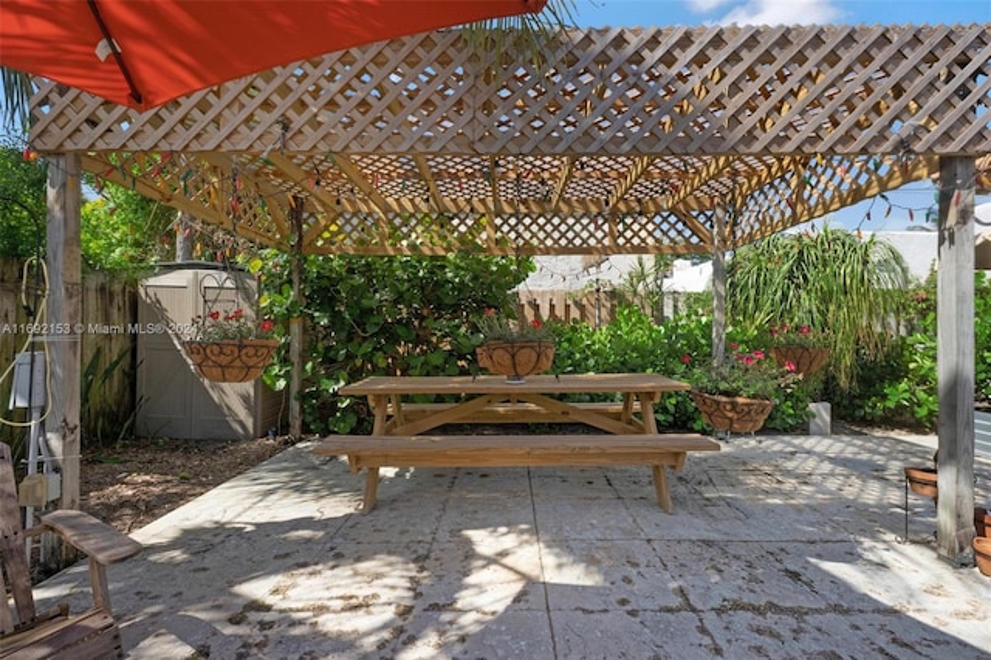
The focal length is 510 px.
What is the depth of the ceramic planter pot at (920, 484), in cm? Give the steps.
Endpoints: (903, 481), (937, 481)
True size ≈ 17.0 cm
Size in pixels = 937 - 903 = 34 px
Depth = focal length · true size / size in pixels = 510 · 17.0 / 34 = 255.0 cm
